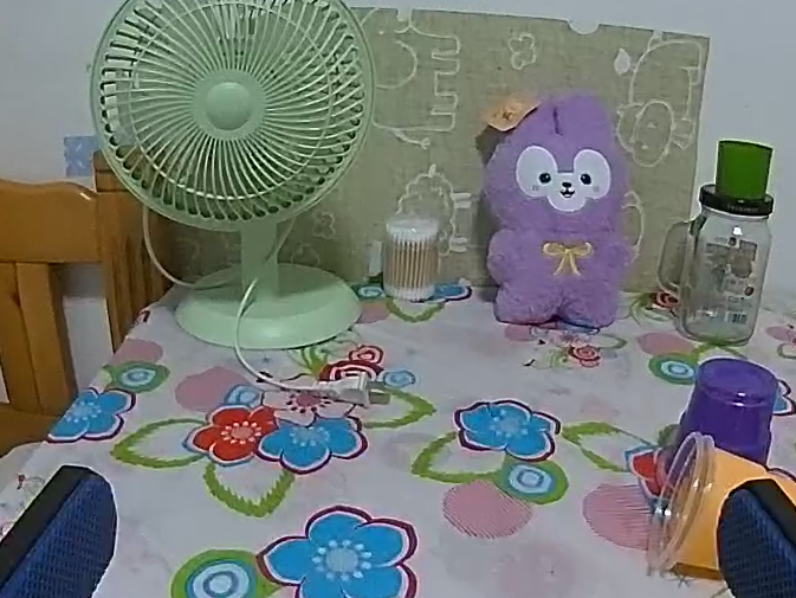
[request] If the goal is to get the green fan farther from the photo's vertical midline, should I tap its left or right side?
[A] right
[B] left
[reply] [A] right
[request] Imagine showing someone this image flipped left-to-right; which object would they see farther left, the green fan or the purple plush toy?
[A] the green fan
[B] the purple plush toy
[reply] [B] the purple plush toy
[request] Suppose a haze effect is added that grows stronger toward the bottom of the picture; which of the purple plush toy or the green fan looks hazier?
[A] the purple plush toy
[B] the green fan
[reply] [A] the purple plush toy
